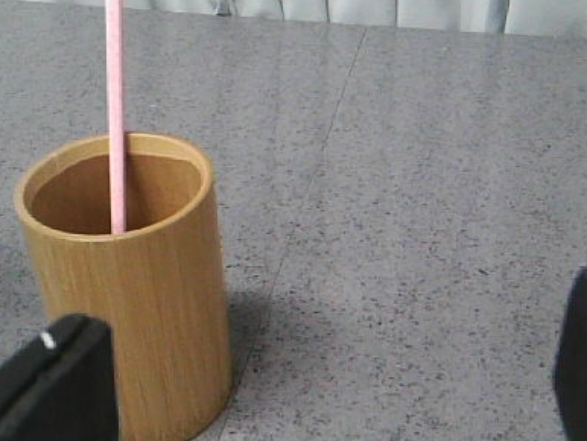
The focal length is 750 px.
Question: Compare the depth of the surface at (523,31) and the surface at (274,231); which is closer to the camera? Tell me briefly.
Answer: The closer one is the surface at (274,231).

Question: Compare the depth of the surface at (399,382) and the surface at (242,218); which is closer to the camera? Tell me briefly.
Answer: The closer one is the surface at (399,382).

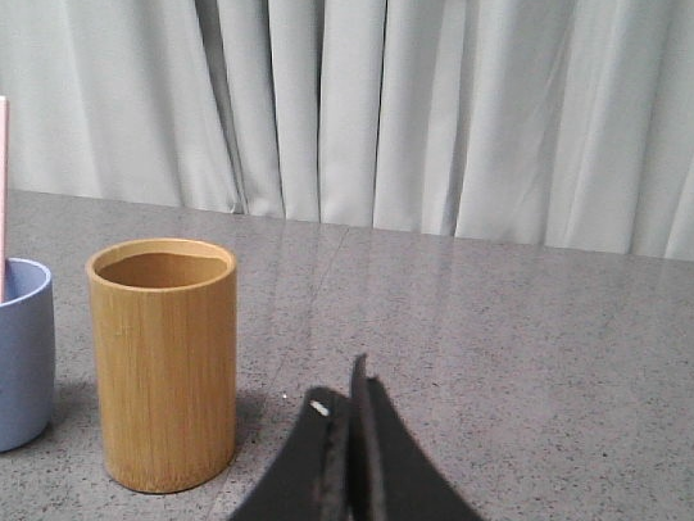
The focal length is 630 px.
Question: Compare the depth of the surface at (46,485) and the surface at (447,45); which is closer to the camera? Tell me briefly.
Answer: The closer one is the surface at (46,485).

Question: Compare the depth of the surface at (204,474) and the surface at (563,349); which is closer to the camera? Tell me briefly.
Answer: The closer one is the surface at (204,474).

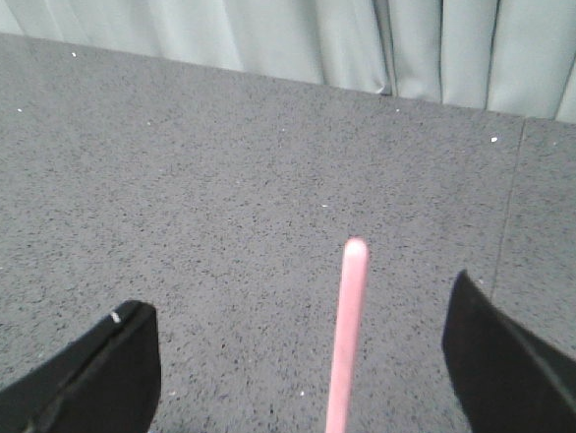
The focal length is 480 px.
Question: Compare the depth of the surface at (246,312) and the surface at (529,66); which is closer to the camera? Tell me briefly.
Answer: The closer one is the surface at (246,312).

Question: Compare the depth of the surface at (491,94) and the surface at (376,206); which is closer to the camera? Tell me briefly.
Answer: The closer one is the surface at (376,206).

